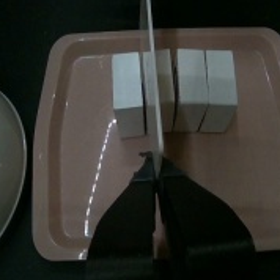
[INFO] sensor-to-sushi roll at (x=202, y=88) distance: 170 millimeters
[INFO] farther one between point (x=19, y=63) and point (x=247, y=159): Point (x=19, y=63)
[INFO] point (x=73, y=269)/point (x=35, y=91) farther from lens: Point (x=35, y=91)
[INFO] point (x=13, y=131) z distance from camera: 191 millimeters
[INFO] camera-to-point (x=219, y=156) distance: 195 millimeters
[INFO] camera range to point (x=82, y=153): 201 millimeters
